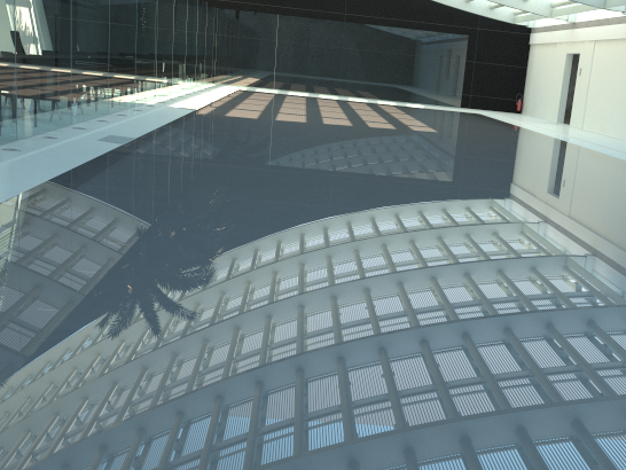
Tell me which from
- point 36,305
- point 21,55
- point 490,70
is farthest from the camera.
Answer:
point 490,70

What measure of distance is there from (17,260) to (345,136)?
12996 mm

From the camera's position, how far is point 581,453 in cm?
356

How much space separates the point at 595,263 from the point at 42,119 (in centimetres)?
816

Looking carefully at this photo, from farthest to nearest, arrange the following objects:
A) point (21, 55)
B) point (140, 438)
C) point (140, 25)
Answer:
1. point (140, 25)
2. point (21, 55)
3. point (140, 438)

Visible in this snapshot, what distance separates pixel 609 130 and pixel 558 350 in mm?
24676

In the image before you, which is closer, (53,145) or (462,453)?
(462,453)

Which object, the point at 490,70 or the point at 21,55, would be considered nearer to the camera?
the point at 21,55

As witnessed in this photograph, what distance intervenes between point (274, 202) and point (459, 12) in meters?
31.7

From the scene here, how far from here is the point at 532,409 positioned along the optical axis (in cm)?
402

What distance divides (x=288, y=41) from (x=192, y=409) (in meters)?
35.5

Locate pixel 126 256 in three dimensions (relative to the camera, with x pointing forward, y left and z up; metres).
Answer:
(6.45, 1.16, -0.15)

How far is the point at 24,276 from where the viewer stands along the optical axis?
5672 millimetres

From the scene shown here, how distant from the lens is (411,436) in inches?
142

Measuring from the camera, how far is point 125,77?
19.4m

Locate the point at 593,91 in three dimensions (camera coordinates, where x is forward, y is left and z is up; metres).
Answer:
(30.40, -8.44, 4.31)

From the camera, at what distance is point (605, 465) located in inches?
136

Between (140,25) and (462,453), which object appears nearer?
(462,453)

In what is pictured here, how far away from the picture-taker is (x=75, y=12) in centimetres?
1503

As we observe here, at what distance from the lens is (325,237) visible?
7.76 metres

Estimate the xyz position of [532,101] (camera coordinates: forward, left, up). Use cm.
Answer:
(3847, -834, 503)

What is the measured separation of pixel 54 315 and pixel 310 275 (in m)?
1.86

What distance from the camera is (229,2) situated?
3945 cm
